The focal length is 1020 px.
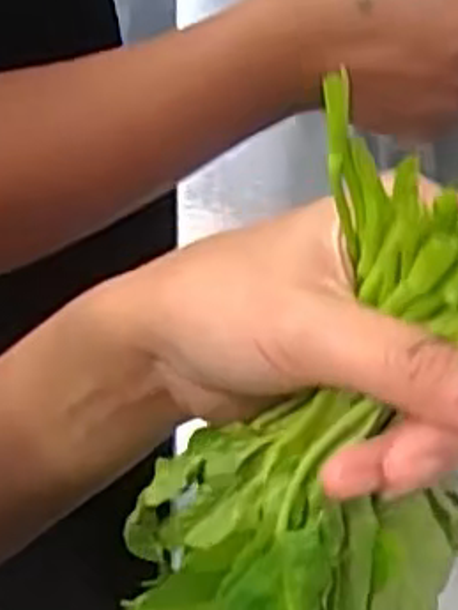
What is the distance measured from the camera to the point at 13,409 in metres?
0.325

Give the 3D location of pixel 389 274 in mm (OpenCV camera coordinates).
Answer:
(37, -7, 231)

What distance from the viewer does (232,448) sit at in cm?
26.8

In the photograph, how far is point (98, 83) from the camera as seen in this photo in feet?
1.391

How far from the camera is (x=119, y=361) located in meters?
0.281

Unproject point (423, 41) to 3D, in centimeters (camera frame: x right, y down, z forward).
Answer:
(8.1, -11.0, 41.3)

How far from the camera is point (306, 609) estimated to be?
0.243 meters

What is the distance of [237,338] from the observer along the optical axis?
243 mm

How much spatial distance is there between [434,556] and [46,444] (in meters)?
0.119

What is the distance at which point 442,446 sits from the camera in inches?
8.77

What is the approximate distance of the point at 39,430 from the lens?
12.39 inches

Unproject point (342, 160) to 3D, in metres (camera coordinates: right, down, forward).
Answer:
(0.025, -0.033, 0.225)

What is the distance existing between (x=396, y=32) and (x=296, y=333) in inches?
8.86

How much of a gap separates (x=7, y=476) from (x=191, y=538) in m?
0.079

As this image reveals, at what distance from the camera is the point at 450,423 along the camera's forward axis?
22.0 centimetres
